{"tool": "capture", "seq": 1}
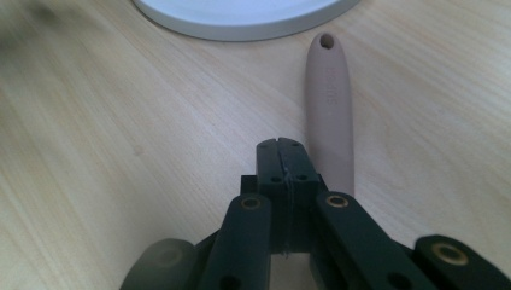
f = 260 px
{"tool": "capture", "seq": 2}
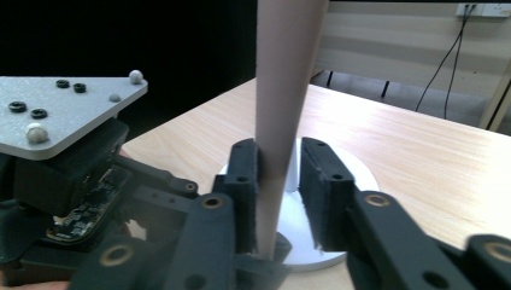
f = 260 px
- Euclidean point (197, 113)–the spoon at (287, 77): 50 centimetres
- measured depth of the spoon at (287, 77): 7 centimetres
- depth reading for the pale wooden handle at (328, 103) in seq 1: 13 centimetres
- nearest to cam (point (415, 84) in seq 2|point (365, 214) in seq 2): Point (365, 214) in seq 2
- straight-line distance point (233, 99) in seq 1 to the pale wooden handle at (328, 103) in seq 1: 5 centimetres
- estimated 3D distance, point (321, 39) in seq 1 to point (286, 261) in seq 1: 12 centimetres
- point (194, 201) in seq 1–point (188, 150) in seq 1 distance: 3 centimetres
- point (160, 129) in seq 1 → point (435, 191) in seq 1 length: 14 centimetres
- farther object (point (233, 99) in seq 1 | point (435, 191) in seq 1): Point (233, 99) in seq 1
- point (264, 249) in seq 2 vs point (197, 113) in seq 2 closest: Point (264, 249) in seq 2
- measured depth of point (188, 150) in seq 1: 14 centimetres
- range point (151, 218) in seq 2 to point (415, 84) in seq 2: 150 centimetres
